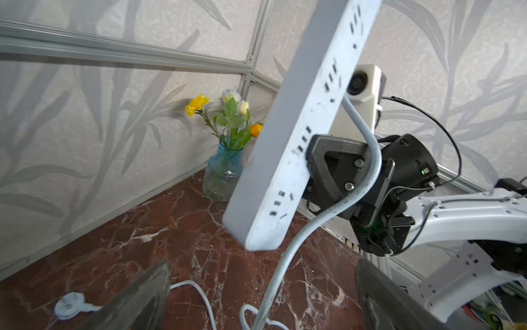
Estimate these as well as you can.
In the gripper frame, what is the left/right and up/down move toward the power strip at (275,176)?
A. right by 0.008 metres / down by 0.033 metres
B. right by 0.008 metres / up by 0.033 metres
B. right by 0.008 metres / up by 0.033 metres
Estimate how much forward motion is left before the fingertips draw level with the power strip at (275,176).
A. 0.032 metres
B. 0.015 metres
A. 0.032 metres
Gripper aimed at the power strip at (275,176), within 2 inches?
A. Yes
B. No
A. Yes
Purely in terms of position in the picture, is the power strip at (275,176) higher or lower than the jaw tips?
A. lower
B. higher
B. higher
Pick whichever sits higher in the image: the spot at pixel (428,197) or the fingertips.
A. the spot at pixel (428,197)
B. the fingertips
A. the spot at pixel (428,197)
